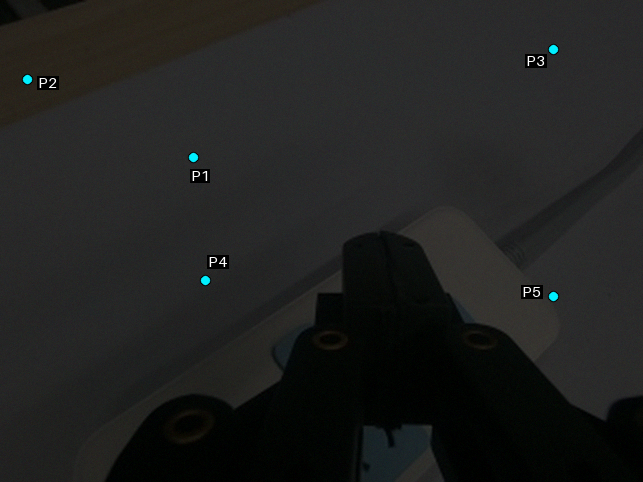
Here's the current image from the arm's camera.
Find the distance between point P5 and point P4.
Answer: My estimate is 0.16 meters.
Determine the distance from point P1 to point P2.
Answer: About 0.12 meters apart.
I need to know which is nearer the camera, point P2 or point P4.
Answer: Point P4 is nearer.
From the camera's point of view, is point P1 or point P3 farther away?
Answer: Point P3 is further away.
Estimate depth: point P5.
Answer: About 0.21 meters.
